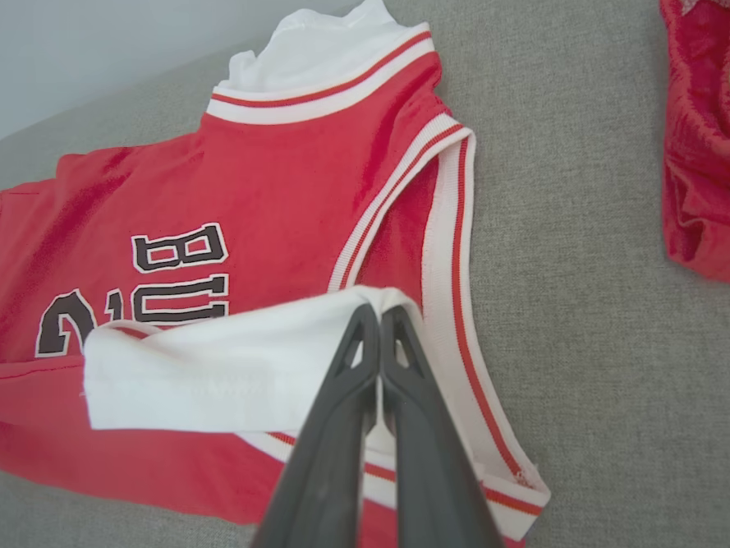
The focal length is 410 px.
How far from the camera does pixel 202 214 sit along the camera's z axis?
23.6cm

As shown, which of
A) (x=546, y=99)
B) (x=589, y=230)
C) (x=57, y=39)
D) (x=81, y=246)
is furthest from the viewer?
(x=57, y=39)

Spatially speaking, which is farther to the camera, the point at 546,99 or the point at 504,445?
the point at 546,99

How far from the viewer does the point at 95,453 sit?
8.12 inches

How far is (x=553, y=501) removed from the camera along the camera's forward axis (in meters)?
0.135

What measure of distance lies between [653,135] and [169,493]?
264 mm

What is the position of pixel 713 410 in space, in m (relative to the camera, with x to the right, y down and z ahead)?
(0.114, 0.045, 0.122)

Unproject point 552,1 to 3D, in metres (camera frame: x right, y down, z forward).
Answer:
(0.098, -0.144, 0.201)

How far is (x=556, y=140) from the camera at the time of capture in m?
0.171

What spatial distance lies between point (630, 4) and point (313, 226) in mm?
188

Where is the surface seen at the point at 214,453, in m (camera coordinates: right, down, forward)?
(-0.065, 0.078, 0.177)

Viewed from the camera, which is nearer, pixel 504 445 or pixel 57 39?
pixel 504 445

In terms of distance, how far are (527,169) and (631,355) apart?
0.086 meters

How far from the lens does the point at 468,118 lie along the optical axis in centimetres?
19.3

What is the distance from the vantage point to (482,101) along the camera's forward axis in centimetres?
19.4

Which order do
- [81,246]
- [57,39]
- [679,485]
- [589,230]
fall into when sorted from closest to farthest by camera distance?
[679,485], [589,230], [81,246], [57,39]

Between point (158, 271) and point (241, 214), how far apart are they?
0.060m

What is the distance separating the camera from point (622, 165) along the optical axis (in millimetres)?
156

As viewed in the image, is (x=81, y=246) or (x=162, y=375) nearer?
(x=162, y=375)

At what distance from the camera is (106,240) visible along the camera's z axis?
10.30 inches

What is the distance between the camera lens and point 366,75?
205 mm

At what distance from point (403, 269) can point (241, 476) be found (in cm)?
11.0

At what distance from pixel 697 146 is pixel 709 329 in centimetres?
6.1
